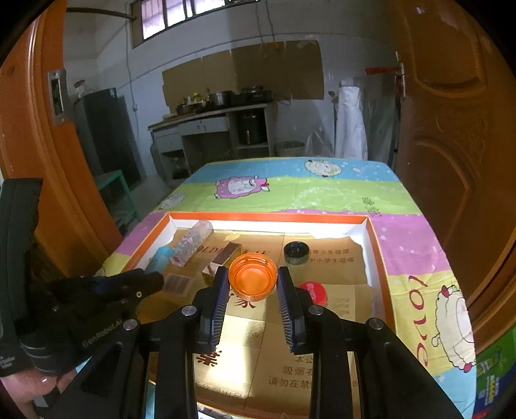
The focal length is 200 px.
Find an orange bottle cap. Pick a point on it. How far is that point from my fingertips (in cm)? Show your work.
Where the fingertips would meet: at (256, 275), depth: about 12.9 cm
Orange bottle cap: at (252, 279), depth: about 11.7 cm
Forward = object depth - fingertip depth = 11.7 - 12.9 = -1.2 cm
Right of the fingertips: about -0.2 cm
Down from the fingertips: about -0.1 cm
Total distance = sqrt(forward^2 + right^2 + down^2) = sqrt((-1.2)^2 + (-0.2)^2 + (-0.1)^2) = 1.2 cm
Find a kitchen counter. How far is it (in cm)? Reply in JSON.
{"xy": [213, 122], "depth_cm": 153.4}
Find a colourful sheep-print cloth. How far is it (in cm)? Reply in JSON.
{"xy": [290, 187], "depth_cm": 38.6}
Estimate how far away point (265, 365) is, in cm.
13.8
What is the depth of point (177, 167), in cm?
200.5
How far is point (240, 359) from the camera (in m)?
0.144
